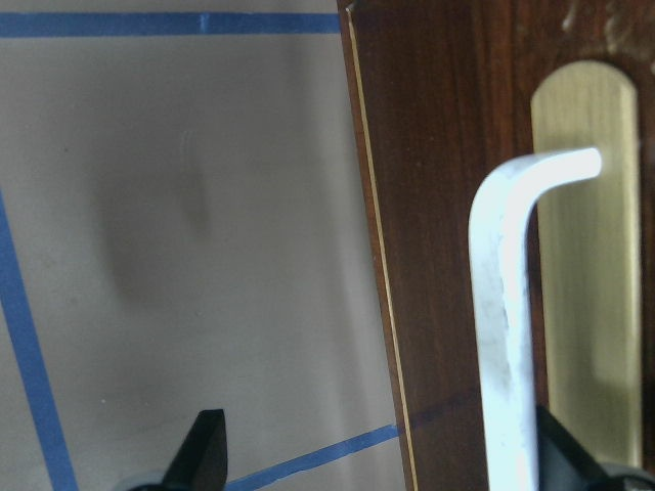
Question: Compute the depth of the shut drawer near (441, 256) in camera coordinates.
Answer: Roughly 20.1 cm.

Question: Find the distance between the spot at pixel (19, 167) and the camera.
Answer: Roughly 20.8 cm.

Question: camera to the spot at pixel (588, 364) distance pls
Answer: Roughly 13.8 cm.

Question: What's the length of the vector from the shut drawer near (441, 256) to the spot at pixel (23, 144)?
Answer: Roughly 18.9 cm.

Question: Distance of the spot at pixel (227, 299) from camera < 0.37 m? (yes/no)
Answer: Yes.

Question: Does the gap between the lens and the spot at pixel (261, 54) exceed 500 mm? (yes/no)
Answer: No.

